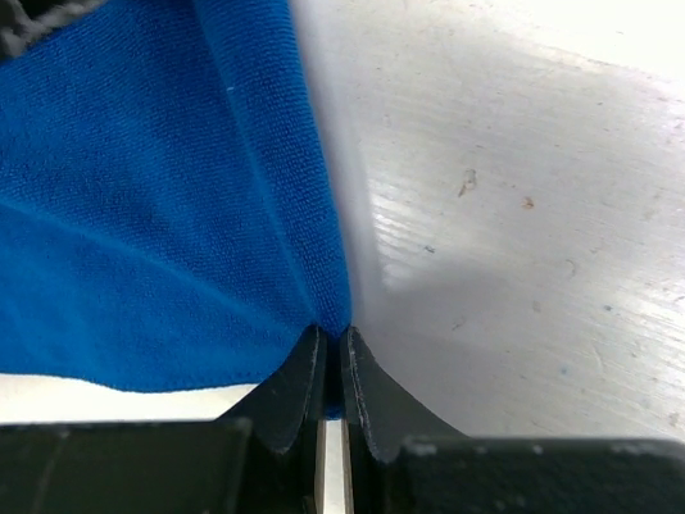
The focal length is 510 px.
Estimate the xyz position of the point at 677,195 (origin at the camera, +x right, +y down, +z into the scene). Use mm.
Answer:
(72, -13, 108)

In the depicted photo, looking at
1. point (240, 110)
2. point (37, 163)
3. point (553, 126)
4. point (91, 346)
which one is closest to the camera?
point (553, 126)

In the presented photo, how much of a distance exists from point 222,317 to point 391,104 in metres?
0.085

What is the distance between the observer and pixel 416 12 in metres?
0.122

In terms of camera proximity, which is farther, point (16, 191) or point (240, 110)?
point (16, 191)

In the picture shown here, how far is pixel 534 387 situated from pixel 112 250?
0.141m

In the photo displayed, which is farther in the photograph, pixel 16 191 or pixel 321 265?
pixel 16 191

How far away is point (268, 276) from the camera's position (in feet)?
0.504

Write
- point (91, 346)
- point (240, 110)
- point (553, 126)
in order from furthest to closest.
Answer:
point (91, 346) → point (240, 110) → point (553, 126)

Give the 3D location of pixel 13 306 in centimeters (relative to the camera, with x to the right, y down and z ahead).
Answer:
(-13.1, 2.0, 19.7)

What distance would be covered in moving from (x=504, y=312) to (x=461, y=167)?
0.039 meters

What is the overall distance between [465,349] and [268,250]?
64 mm

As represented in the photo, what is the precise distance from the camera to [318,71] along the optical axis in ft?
0.443

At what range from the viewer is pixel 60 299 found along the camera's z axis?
0.187m

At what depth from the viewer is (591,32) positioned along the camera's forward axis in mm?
108

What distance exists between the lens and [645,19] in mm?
104

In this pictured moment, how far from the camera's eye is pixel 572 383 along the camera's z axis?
0.127m

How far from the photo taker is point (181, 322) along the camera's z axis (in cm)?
17.1

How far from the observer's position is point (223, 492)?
3.2 centimetres

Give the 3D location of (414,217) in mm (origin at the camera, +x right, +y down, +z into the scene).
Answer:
(19, -10, 134)

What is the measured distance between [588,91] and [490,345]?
65 millimetres

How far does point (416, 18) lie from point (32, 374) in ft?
0.723

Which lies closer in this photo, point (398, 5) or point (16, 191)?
point (398, 5)
